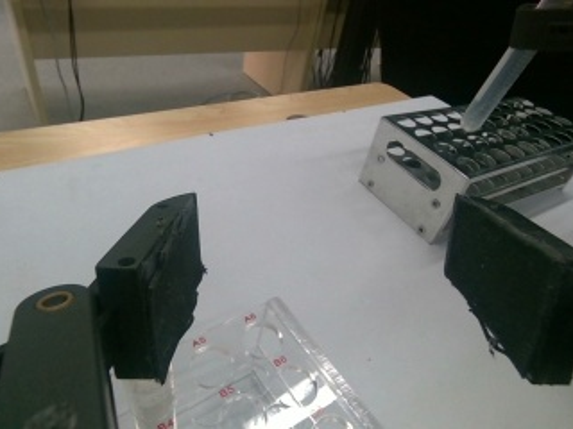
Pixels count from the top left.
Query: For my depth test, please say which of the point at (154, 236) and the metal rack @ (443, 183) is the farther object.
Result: metal rack @ (443, 183)
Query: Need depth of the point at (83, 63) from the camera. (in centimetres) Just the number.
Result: 208.6
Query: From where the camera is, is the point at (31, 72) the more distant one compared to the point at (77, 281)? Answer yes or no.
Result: Yes
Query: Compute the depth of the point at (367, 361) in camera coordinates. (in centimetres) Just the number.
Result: 24.6
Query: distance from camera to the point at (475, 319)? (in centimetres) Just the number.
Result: 28.8
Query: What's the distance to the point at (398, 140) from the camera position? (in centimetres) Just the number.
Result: 34.9
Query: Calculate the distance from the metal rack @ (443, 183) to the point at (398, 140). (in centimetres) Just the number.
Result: 5.8
